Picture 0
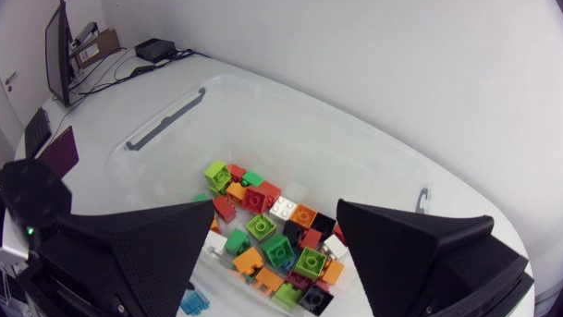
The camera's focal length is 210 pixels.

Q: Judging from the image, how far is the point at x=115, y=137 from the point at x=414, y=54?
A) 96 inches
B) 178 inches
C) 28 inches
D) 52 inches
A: C
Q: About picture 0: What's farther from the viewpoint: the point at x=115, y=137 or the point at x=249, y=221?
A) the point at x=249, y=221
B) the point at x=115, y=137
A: B
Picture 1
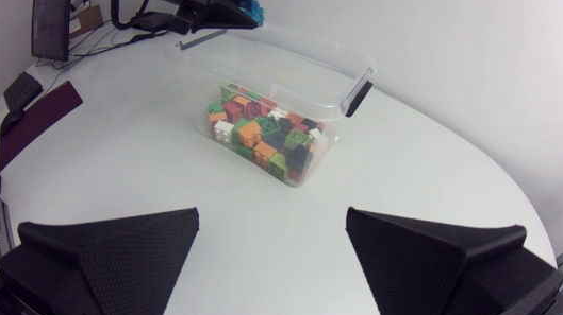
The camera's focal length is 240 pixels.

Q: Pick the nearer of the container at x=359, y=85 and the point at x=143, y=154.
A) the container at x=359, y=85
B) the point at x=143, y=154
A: A
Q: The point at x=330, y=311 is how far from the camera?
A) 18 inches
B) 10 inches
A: B
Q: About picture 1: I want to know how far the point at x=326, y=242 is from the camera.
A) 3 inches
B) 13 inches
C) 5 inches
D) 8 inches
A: B
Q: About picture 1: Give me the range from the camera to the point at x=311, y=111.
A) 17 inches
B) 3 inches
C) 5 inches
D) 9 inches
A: D
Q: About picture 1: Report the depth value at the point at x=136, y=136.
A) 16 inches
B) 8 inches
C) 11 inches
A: A
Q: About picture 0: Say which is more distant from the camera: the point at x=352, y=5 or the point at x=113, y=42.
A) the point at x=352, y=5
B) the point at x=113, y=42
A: B
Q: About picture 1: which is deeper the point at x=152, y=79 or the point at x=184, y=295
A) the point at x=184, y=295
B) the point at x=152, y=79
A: B
